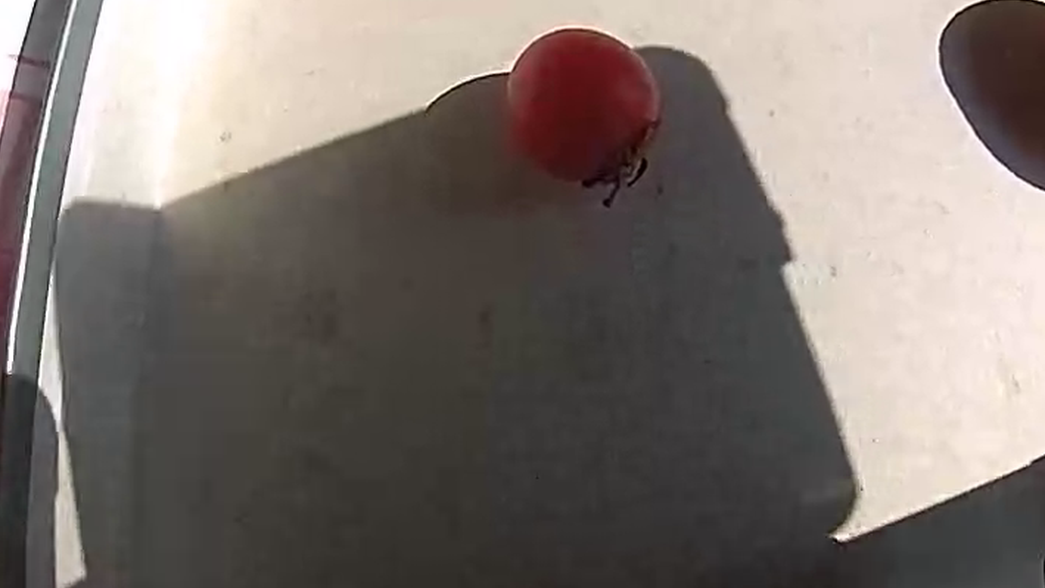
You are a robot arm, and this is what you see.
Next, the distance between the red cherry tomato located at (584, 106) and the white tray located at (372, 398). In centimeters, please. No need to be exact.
5 centimeters
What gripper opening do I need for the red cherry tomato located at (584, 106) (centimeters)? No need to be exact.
2 centimeters
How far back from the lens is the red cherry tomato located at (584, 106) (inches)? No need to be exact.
5 inches
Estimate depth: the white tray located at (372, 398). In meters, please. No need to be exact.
0.13 meters
